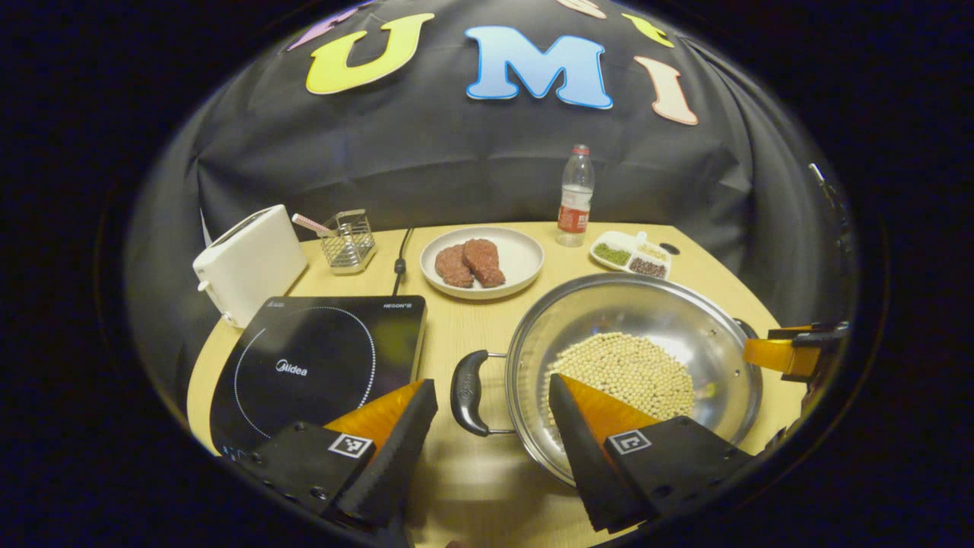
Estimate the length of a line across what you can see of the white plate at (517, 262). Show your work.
Real size ≈ 20.1 cm
Edges: (420, 263), (543, 263)
Size in pixels = 543 - 420 = 123 px
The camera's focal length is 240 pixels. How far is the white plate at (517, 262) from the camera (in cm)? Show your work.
Depth = focal length × real size / size in pixels = 240 × 20.1 / 123 = 39.2 cm
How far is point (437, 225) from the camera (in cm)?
57.8
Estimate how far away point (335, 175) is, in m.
0.450
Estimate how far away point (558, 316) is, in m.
0.235
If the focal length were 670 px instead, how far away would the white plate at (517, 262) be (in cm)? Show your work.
Depth = focal length × real size / size in pixels = 670 × 20.1 / 123 = 109.5 cm
